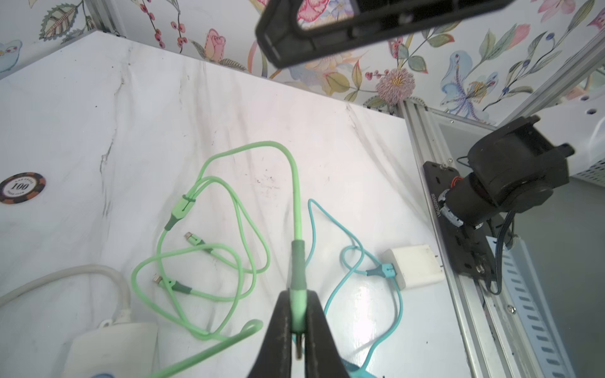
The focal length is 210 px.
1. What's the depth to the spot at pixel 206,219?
It's roughly 10.5 inches from the lens.
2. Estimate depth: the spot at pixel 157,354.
7.4 inches or so.
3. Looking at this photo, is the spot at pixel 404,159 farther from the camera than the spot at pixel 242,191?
yes
